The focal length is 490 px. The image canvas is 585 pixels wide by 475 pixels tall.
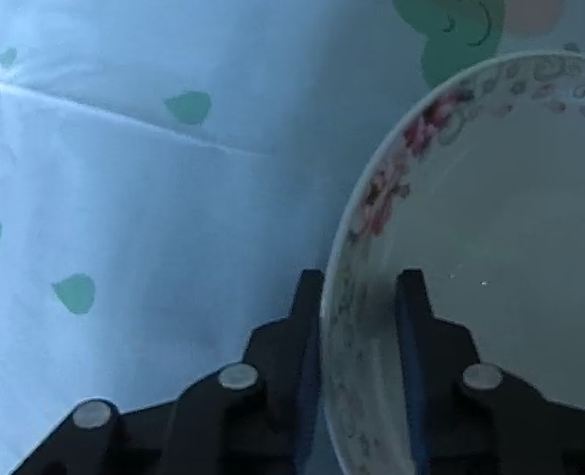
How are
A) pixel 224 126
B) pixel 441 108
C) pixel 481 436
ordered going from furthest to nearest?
pixel 224 126, pixel 441 108, pixel 481 436

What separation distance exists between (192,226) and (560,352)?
0.396 ft

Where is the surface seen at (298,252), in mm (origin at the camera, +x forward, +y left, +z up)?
(136, -1, -4)

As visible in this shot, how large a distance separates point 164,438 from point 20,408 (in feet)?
0.248

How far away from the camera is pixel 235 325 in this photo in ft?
0.429

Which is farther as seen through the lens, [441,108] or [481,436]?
[441,108]

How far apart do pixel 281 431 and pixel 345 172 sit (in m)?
0.086

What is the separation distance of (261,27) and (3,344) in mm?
129

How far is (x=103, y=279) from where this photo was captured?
12.9 cm

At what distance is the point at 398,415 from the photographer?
12.2 cm

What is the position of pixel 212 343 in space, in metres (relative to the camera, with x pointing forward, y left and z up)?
(0.129, 0.022, -0.029)

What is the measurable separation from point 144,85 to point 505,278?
127 mm

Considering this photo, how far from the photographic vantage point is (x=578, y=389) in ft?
0.440

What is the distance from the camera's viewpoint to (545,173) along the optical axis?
14.1 centimetres

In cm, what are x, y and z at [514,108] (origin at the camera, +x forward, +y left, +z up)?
(13.3, -6.8, 3.9)

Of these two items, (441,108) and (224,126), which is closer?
(441,108)

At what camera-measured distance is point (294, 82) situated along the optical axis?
0.145 meters

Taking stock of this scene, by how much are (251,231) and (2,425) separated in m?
0.099

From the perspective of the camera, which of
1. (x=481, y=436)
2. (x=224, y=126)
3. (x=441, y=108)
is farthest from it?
(x=224, y=126)

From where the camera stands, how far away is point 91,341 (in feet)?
0.411

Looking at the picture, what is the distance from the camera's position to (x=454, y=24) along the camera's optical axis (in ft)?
0.514

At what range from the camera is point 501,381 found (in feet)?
0.245

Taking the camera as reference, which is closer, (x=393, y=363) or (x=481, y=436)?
(x=481, y=436)
